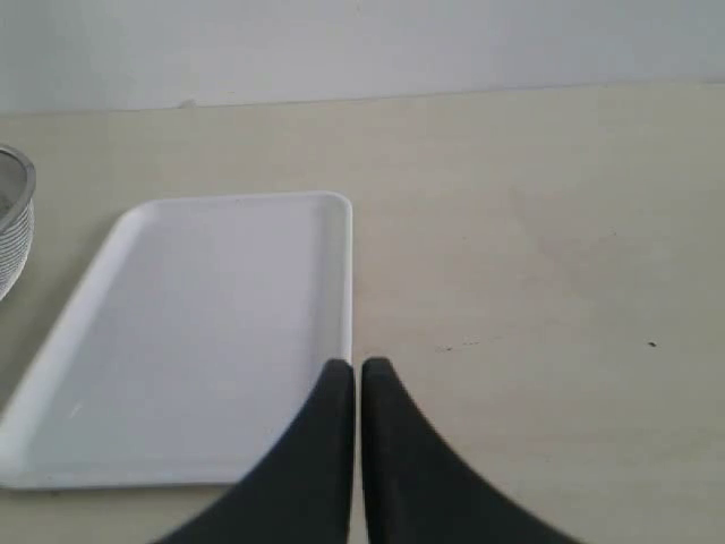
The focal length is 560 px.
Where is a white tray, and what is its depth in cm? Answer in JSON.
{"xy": [193, 340], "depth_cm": 38.7}
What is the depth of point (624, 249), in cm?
43.8
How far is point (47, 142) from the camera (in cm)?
65.7
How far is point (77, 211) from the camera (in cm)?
53.1
